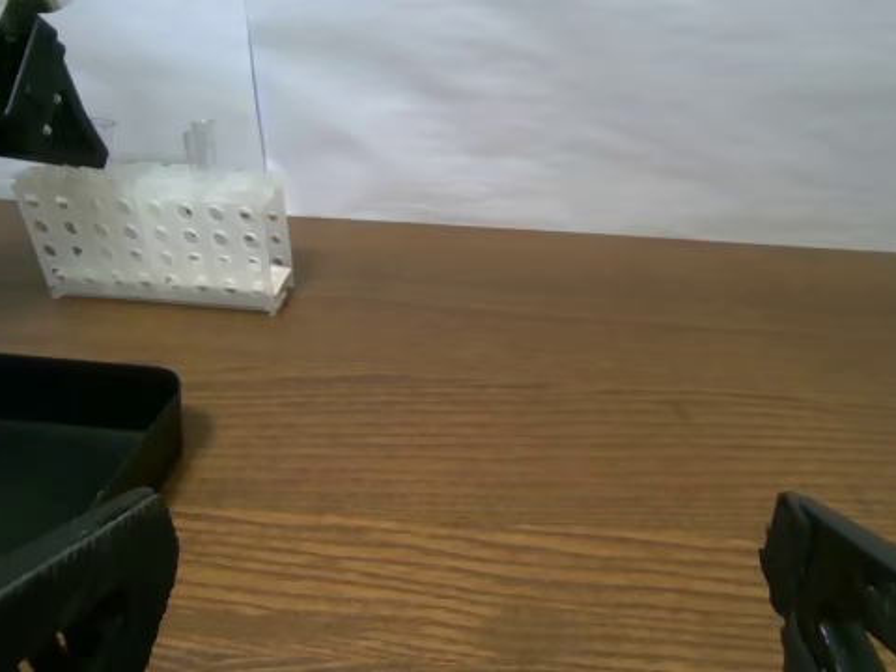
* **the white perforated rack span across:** 101 millimetres
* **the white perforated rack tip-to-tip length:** 183 millimetres
